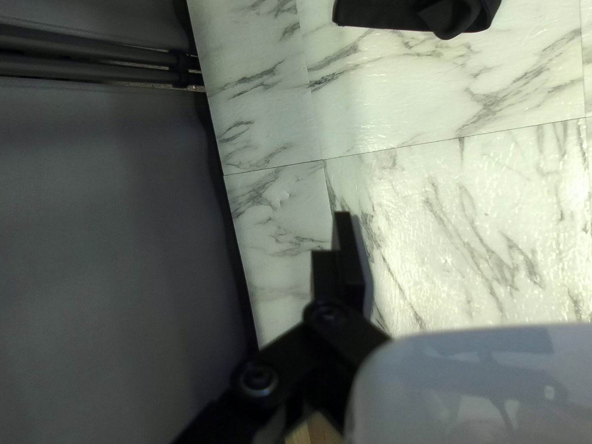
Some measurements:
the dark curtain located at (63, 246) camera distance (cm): 43.5
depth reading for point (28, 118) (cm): 41.8
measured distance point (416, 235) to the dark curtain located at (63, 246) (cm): 41.6
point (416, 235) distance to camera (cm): 58.6
